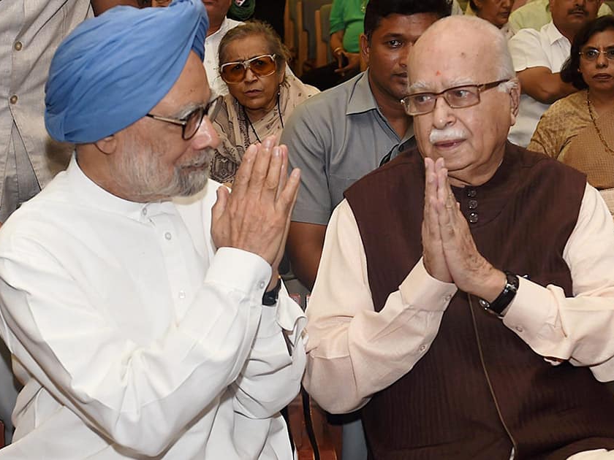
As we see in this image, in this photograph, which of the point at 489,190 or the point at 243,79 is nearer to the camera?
the point at 489,190

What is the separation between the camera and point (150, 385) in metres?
1.65

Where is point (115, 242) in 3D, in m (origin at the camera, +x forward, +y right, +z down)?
(1.85, -0.37, 0.02)

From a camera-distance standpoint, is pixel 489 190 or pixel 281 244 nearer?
pixel 281 244

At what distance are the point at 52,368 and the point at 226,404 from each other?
41cm

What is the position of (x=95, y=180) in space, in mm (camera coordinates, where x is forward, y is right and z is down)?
(1882, -411, -96)

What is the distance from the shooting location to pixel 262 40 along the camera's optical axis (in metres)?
3.79

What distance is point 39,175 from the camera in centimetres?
265

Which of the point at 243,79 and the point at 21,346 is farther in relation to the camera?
the point at 243,79

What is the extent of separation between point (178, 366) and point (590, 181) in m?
2.70

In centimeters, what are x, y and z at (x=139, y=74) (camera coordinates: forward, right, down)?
(176, -30, -28)

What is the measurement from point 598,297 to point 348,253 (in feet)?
1.89

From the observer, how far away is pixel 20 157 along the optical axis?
265 centimetres

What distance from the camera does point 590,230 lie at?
2.27 meters

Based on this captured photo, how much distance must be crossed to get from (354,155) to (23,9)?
3.61ft

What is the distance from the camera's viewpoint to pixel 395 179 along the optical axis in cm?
237

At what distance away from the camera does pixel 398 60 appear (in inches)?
120

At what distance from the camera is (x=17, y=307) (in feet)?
5.55

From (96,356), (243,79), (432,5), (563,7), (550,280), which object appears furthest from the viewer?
(563,7)

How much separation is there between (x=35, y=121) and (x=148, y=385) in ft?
4.08

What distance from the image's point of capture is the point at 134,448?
167 centimetres

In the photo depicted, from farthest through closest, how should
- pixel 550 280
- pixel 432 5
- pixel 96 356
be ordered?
pixel 432 5
pixel 550 280
pixel 96 356

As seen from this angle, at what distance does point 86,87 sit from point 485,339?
3.47ft
